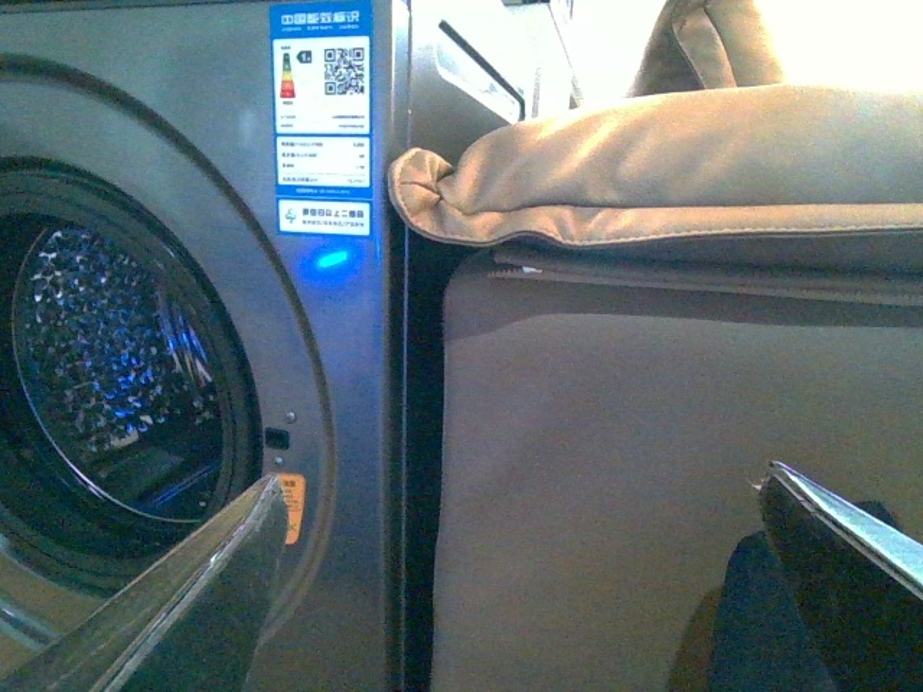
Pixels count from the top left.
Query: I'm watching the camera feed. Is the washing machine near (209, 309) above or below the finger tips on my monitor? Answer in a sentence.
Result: In the photo, the washing machine near (209, 309) is above the finger tips.
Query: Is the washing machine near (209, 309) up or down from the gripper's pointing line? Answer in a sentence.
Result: To aim directly at the washing machine near (209, 309), the end effector must shift, in its own frame, down.
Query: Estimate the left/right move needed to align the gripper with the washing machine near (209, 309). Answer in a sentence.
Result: Taken left-right from the claw, the washing machine is located 0.19 meters to the left.
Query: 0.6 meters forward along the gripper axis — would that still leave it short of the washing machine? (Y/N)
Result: N
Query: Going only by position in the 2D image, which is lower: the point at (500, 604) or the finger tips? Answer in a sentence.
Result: In the 2D image, the point at (500, 604) appears lower than the finger tips.
